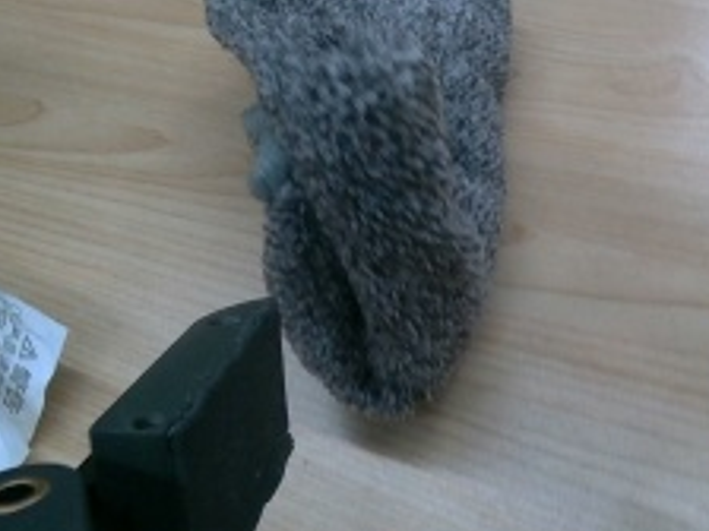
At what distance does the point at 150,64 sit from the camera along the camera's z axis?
251mm

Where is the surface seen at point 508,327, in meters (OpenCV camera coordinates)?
(0.038, 0.015, 0.165)

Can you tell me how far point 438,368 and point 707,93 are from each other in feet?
0.41

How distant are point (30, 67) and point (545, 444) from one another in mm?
221

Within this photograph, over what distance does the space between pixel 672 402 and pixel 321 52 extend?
0.10 m

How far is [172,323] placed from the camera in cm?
18.6

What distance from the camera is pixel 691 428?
14.1cm

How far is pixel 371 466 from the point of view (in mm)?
153

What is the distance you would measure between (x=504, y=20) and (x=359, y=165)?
4.17 inches

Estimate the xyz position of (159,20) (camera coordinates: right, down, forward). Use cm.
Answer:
(-6.8, -8.8, 26.4)

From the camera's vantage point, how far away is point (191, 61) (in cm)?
24.7

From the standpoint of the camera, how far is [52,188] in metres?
0.23

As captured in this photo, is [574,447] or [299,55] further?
[574,447]

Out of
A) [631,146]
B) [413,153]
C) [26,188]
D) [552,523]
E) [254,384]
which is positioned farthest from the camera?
[26,188]

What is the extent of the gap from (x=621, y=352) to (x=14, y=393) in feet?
0.47

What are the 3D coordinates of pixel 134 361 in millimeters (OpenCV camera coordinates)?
(-54, 25, 182)

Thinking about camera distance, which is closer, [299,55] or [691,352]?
[299,55]

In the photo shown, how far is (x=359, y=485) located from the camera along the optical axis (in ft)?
0.49

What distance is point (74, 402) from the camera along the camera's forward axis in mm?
179

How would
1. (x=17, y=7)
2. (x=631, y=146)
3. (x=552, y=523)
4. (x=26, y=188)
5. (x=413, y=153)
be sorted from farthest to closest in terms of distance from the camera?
(x=17, y=7) → (x=26, y=188) → (x=631, y=146) → (x=552, y=523) → (x=413, y=153)

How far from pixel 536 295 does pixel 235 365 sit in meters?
0.10

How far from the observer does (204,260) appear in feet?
0.65

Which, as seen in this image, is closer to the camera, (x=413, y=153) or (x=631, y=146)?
(x=413, y=153)
